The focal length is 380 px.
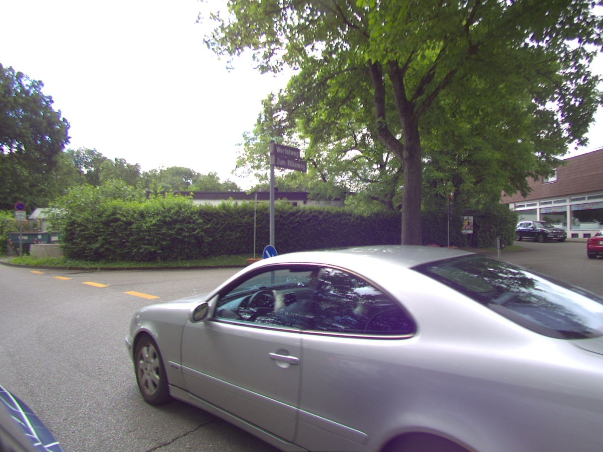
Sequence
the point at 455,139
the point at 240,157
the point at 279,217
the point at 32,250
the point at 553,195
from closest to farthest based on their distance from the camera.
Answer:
the point at 455,139, the point at 279,217, the point at 32,250, the point at 240,157, the point at 553,195

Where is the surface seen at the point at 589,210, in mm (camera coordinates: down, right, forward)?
(-1494, 28896, 36331)

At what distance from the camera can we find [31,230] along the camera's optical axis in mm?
27528

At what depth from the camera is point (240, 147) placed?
26472 millimetres

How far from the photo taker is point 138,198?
17913 millimetres

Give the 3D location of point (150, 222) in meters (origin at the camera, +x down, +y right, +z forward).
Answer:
(-0.17, -6.30, 16.14)

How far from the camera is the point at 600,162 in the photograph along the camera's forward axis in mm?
28370

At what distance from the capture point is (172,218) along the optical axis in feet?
53.3

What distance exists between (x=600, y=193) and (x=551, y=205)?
18.2ft

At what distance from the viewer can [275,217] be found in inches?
701

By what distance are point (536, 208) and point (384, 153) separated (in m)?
28.9

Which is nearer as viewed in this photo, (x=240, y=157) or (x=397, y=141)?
(x=397, y=141)

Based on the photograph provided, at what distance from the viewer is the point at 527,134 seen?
1146 centimetres

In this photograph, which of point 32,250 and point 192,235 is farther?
point 32,250

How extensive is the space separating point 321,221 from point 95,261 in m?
10.2

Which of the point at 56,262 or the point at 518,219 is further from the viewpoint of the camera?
the point at 518,219

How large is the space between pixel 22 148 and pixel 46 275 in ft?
106

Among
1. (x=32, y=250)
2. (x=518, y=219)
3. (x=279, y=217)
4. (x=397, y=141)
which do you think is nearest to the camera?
(x=397, y=141)

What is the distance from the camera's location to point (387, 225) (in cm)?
1999

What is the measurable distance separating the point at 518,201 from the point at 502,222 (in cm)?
1992

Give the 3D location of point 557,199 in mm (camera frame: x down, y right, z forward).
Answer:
(-2352, 23616, 33513)

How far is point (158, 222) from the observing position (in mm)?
16203

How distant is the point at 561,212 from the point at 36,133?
172ft
